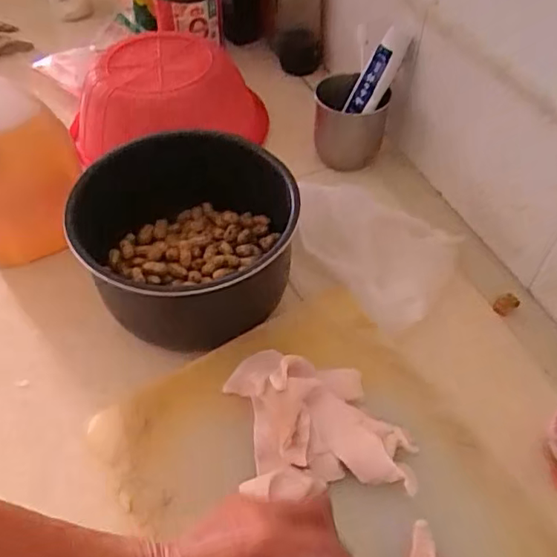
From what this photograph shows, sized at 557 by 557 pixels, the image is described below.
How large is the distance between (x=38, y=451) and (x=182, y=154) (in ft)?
1.22

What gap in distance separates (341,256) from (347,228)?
43 mm

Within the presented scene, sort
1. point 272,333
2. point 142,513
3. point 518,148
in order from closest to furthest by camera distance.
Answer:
point 142,513 → point 272,333 → point 518,148

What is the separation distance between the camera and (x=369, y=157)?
817 millimetres

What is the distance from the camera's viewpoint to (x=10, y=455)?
0.54 meters

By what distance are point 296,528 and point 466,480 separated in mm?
204

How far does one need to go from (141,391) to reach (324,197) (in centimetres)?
31.8

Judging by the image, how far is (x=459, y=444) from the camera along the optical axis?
0.53 meters

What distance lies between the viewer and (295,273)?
654 millimetres

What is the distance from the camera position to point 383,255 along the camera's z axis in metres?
0.67

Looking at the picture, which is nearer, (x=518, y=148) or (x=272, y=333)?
(x=272, y=333)

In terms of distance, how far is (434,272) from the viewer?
26.30 inches

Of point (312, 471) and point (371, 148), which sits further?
point (371, 148)

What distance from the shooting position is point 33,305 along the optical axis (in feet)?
2.13

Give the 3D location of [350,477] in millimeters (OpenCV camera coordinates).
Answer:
(64, 176, 498)

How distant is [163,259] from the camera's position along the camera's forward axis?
62.7 cm

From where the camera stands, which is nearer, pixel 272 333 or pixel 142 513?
pixel 142 513

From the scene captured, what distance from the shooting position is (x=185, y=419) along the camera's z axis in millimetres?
537

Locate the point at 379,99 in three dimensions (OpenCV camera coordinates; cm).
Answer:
(14.3, -25.3, 79.5)

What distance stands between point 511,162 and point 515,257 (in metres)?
0.12

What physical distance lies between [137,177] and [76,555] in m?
0.49

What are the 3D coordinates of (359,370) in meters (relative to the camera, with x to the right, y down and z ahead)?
(0.081, 0.092, 0.562)

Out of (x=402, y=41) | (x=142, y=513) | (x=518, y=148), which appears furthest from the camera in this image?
(x=402, y=41)
